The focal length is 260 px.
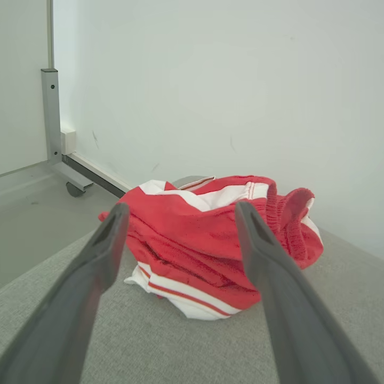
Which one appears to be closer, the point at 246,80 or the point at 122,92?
the point at 246,80

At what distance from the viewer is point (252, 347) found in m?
0.233

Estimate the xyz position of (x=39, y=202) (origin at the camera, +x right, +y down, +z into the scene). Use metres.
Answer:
(-0.498, 0.035, 0.816)

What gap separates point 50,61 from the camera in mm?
658

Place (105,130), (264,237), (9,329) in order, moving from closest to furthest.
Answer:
(264,237) < (9,329) < (105,130)

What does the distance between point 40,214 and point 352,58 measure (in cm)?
87.6

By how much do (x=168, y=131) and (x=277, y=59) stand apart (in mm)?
314

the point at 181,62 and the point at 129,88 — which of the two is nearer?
the point at 181,62

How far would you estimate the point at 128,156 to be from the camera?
82.3 cm

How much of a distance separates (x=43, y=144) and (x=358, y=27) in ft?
2.684

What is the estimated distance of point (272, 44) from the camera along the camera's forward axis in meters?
0.535

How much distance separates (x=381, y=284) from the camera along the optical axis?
13.94 inches

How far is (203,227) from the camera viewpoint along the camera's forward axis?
227 millimetres

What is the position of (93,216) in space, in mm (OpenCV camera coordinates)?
(-323, 80, 832)

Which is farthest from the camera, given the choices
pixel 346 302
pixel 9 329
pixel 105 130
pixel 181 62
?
pixel 105 130

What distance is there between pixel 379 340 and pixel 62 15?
3.432 feet

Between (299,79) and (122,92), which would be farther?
(122,92)

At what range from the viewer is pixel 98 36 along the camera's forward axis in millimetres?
730

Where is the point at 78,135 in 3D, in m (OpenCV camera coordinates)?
(-0.403, -0.201, 0.908)

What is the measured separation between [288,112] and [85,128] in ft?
2.150

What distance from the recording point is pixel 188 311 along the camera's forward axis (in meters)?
0.227

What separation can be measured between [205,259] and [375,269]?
0.986 ft

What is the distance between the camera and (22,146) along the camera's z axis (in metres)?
0.719
